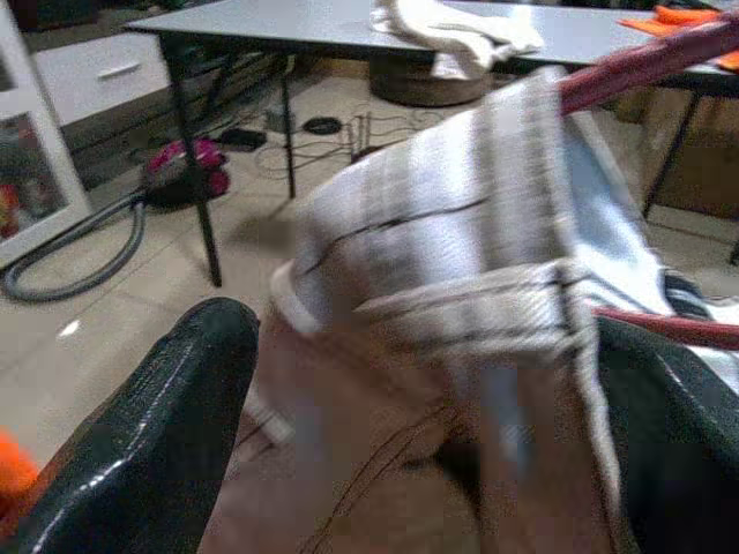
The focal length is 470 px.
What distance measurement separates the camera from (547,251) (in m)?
0.088

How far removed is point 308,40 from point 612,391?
96.9 centimetres

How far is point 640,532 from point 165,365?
77 mm

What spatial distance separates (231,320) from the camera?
8.7cm

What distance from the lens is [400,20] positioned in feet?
3.035

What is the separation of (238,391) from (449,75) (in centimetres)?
89.1

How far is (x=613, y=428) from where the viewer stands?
81 mm

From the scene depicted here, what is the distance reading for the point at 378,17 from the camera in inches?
38.30

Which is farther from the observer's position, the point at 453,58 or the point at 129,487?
the point at 453,58

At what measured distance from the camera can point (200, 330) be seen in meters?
0.082

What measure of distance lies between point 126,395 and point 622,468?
0.078m

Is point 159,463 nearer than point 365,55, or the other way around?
point 159,463

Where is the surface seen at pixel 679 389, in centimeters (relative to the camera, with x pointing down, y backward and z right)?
(1.6, -6.7, 4.4)

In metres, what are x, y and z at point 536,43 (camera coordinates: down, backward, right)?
(-0.430, -0.868, 0.305)

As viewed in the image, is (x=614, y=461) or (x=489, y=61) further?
(x=489, y=61)

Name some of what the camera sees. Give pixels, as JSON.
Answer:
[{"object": "bunched waistband", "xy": [462, 264]}]

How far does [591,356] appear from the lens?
0.081 m

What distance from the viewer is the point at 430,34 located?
2.878ft
